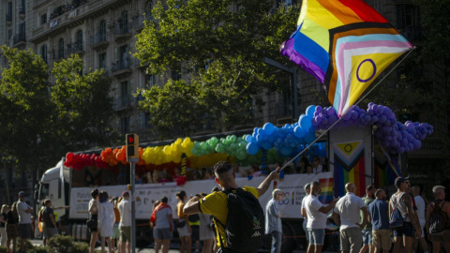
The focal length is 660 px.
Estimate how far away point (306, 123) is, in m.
15.594
